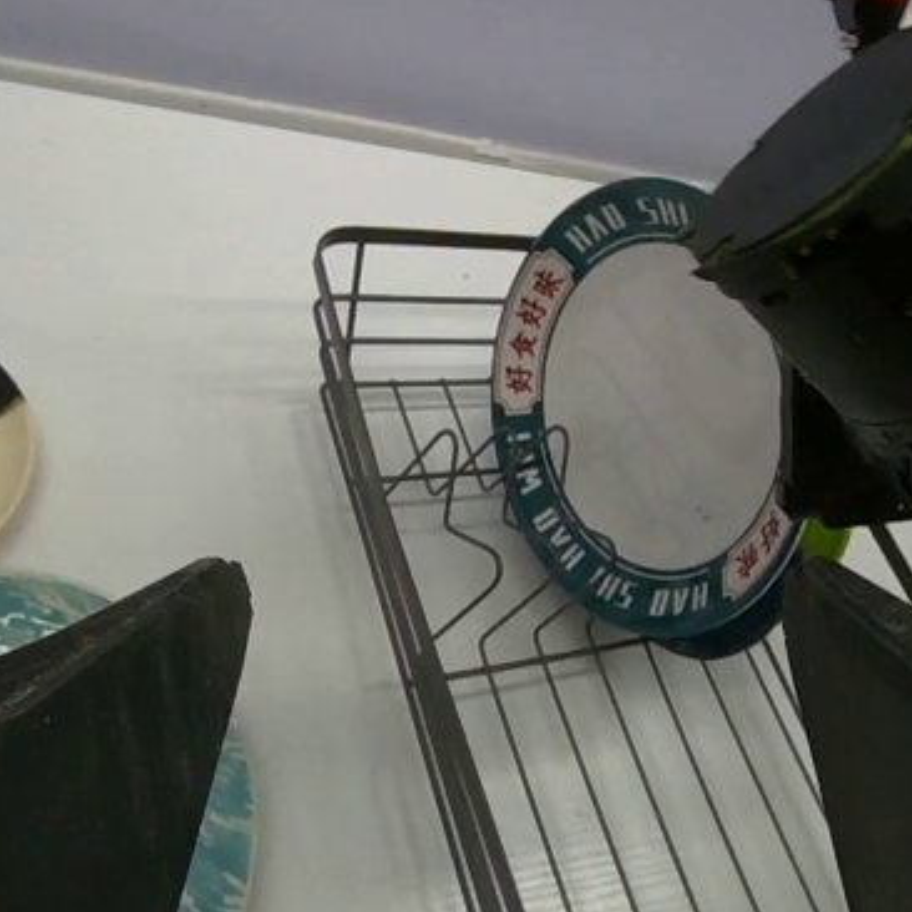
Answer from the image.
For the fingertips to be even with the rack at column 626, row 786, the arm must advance 9.0 cm.
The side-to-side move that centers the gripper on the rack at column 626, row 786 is 4.1 cm to the right.
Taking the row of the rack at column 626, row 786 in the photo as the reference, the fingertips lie above it.
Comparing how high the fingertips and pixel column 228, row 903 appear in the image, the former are higher.
